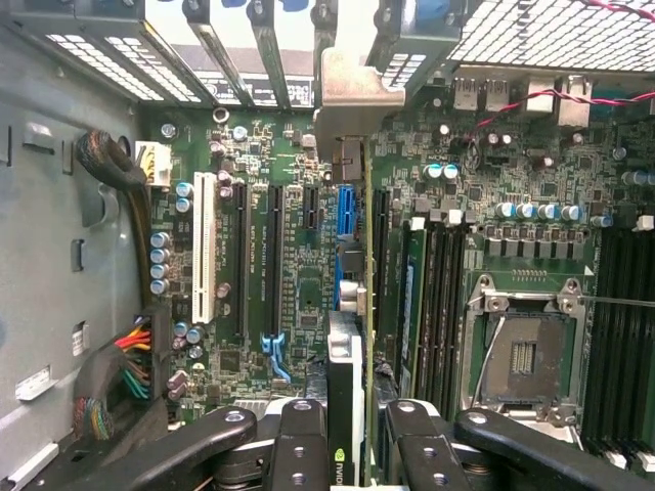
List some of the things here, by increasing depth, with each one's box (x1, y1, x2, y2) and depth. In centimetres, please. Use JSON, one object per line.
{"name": "black cable bundle", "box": [76, 130, 150, 305], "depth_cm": 17.3}
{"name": "multicolored wire bundle", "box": [74, 398, 114, 440], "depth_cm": 17.7}
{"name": "multicolored wire bundle", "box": [115, 317, 150, 399], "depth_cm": 21.1}
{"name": "green RAM stick", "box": [400, 230, 427, 398], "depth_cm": 22.2}
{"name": "green motherboard", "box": [147, 104, 655, 420], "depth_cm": 22.4}

